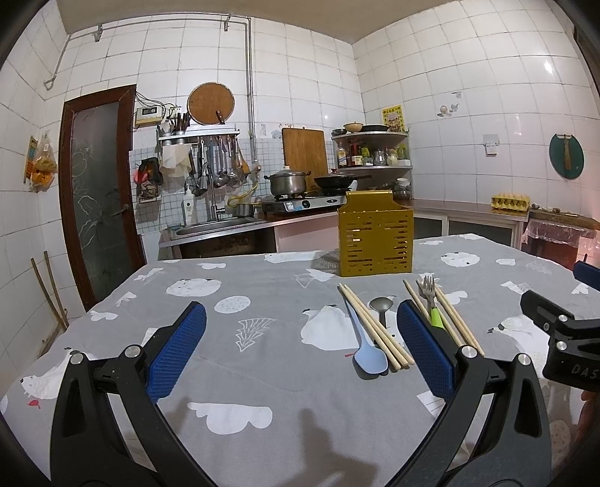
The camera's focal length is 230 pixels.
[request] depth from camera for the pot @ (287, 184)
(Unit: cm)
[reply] That's 148.6 centimetres.
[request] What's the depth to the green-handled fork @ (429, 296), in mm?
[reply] Somewhere near 323 millimetres.
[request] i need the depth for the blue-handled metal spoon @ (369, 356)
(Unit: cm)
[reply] 22.3 centimetres or so.
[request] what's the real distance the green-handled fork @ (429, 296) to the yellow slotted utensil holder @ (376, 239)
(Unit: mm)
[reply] roughly 158 millimetres
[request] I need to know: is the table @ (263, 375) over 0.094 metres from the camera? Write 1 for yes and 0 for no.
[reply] 1
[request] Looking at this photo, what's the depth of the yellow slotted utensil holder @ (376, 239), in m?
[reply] The depth is 0.437 metres.
